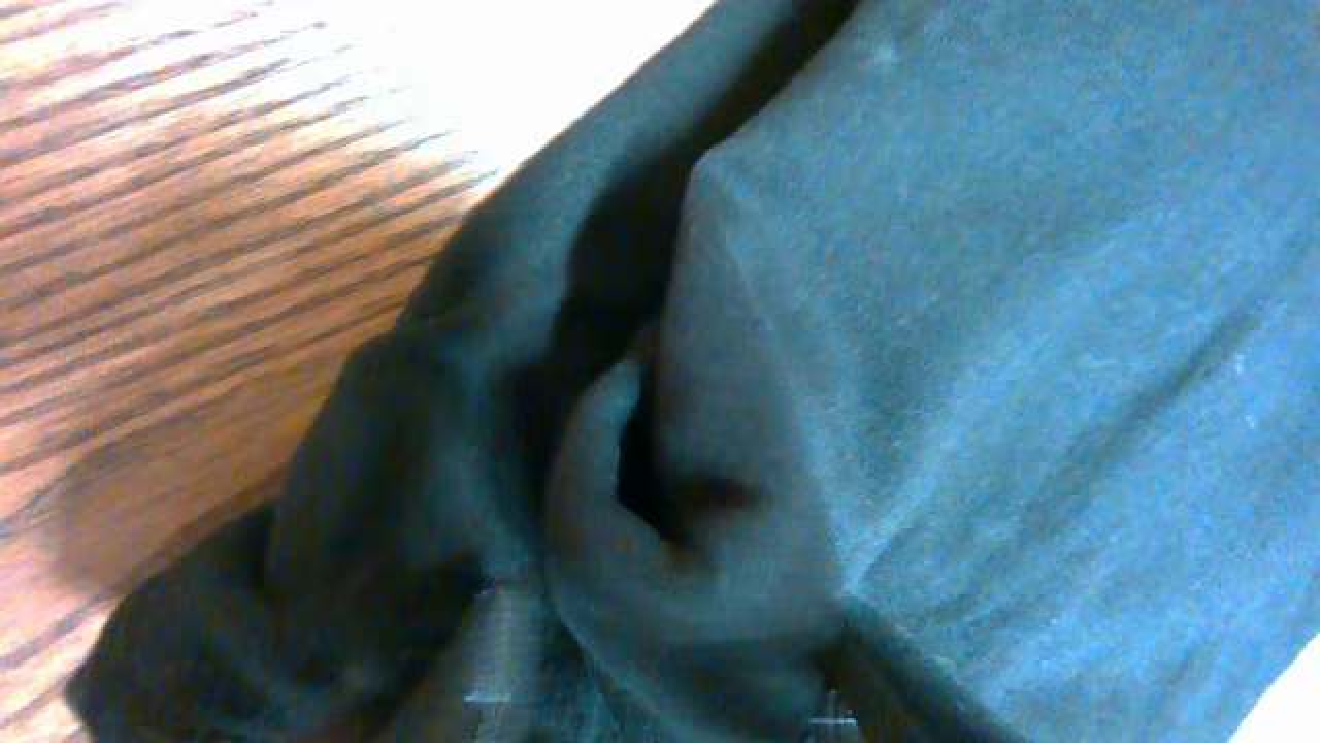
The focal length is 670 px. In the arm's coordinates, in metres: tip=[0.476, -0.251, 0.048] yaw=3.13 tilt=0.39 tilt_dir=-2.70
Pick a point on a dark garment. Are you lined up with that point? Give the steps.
Dark garment: pixel (821, 420)
Going straight down, the gripper lands at: (656, 610)
Offset right in the image ≈ 0.045 m
Offset up in the image ≈ 0.014 m
Image right, in the arm's axes = (cos(yaw), sin(yaw)) = (cos(3.13), sin(3.13)) = (-1.000, 0.012)
Image up, in the arm's axes = (-sin(yaw), cos(yaw)) = (-0.012, -1.000)
Move = offset right × image right + offset up × image up = 0.045 × (-1.000, 0.012) + 0.014 × (-0.012, -1.000) = (-0.045, -0.013) m
Goal = tip + move = (0.476, -0.251) + (-0.045, -0.013) = (0.431, -0.264) m
Distance to move = √((-0.045)² + (-0.013)²) = 0.047 m
Lined up (within 0.02 m)? 0.047 ≥ 0.02, so no
